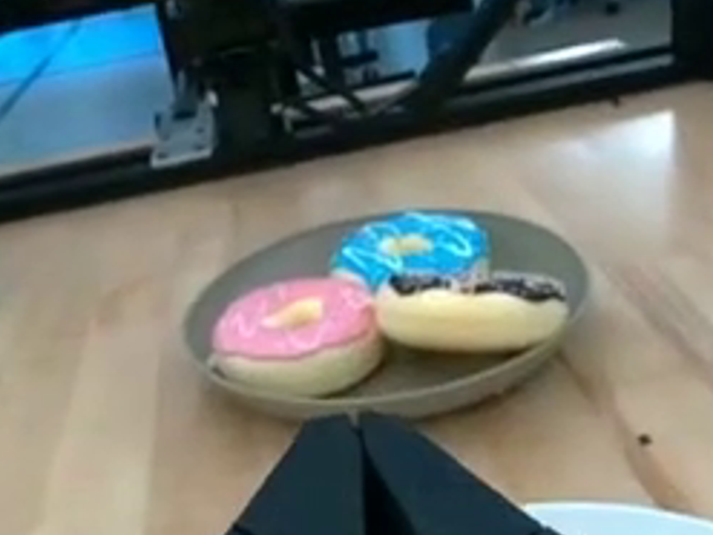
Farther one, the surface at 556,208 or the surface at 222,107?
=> the surface at 222,107
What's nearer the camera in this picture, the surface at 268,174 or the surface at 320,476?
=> the surface at 320,476
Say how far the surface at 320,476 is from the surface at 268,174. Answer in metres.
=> approximately 0.65 m
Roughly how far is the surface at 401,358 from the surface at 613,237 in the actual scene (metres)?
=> approximately 0.17 m
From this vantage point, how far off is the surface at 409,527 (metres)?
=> approximately 0.08 m
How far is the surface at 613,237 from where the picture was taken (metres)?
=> approximately 0.53 m
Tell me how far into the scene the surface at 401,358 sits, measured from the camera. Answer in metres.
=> approximately 0.43 m
